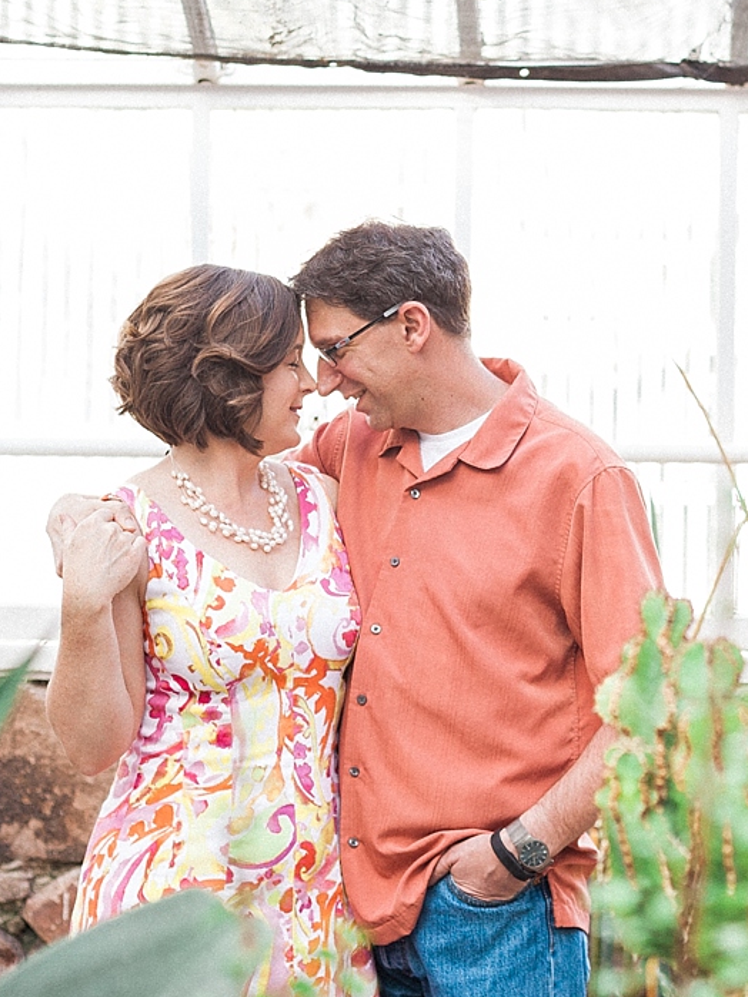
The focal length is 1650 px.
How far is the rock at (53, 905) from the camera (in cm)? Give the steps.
Edges: (76, 867), (45, 943)
True size ~ 16.4 cm
Size in the image = sqrt((76 - 45)**2 + (943 - 867)**2) = 82 px
Depth = focal length * true size / size in the image = 1650 * 16.4 / 82 = 330.0 cm
